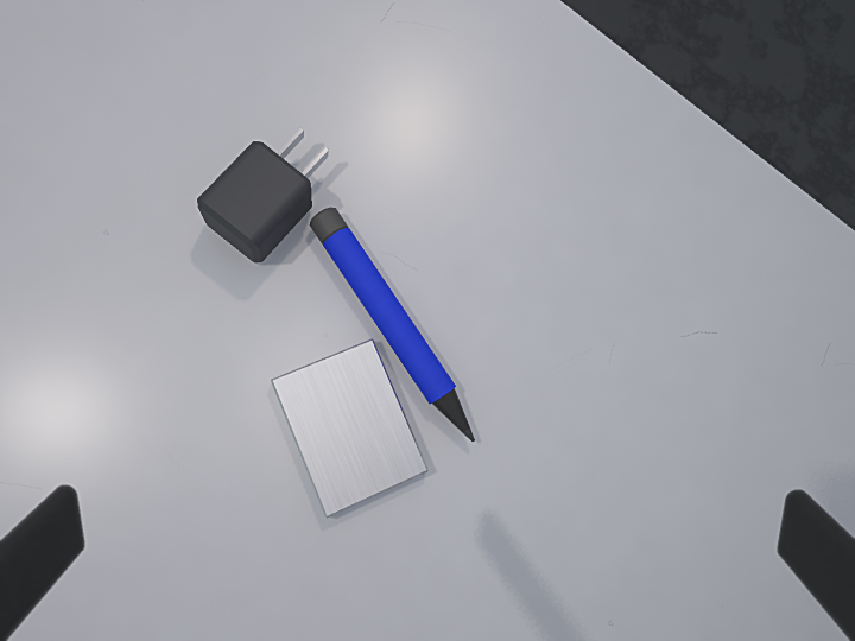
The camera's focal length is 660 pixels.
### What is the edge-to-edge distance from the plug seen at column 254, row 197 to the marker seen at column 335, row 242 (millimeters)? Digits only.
4

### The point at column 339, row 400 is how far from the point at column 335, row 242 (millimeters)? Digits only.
62

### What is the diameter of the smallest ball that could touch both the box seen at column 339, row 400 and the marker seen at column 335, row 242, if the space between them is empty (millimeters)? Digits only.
4

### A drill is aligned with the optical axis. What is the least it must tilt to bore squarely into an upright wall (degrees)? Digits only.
76

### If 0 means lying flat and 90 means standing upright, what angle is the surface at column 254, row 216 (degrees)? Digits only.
0

